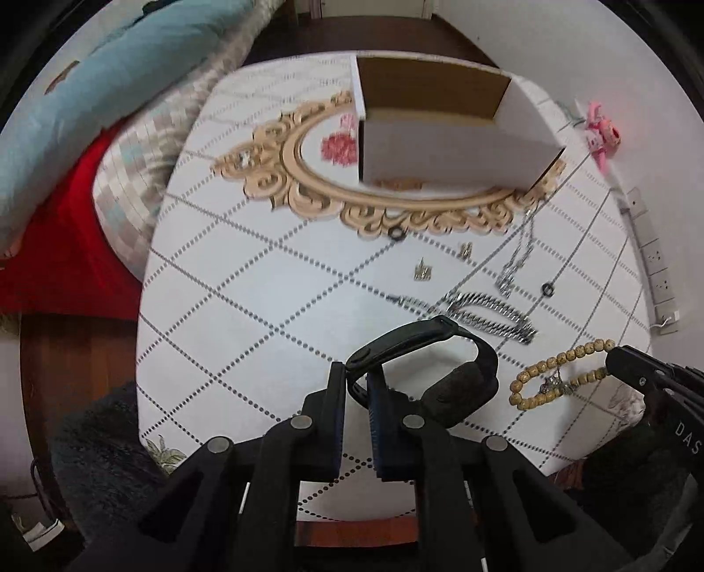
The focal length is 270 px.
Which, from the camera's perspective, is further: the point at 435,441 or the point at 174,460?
the point at 174,460

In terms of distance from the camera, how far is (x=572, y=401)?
0.177 metres

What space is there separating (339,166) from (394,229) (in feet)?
0.278

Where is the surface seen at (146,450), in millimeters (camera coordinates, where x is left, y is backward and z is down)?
(196, -167, 143)

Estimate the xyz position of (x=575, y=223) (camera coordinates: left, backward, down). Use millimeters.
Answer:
(-254, -223, -86)

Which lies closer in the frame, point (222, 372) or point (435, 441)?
point (435, 441)

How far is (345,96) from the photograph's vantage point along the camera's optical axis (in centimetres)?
26.4

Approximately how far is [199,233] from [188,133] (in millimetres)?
218

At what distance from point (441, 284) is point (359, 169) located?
4.84 inches

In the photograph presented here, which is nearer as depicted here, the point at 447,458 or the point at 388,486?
the point at 447,458

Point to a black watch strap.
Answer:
[423,352]

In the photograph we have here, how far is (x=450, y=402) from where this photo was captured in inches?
4.77

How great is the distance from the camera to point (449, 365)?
18.9 cm

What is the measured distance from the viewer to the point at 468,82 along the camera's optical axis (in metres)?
0.208

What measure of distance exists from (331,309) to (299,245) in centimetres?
6.0

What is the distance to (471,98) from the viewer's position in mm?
229

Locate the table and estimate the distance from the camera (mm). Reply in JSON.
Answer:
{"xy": [247, 317], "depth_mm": 201}

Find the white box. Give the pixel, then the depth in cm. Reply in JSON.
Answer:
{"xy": [445, 141], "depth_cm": 18.2}

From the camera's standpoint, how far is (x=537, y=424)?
17.5 cm

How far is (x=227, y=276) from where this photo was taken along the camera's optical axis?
209 millimetres
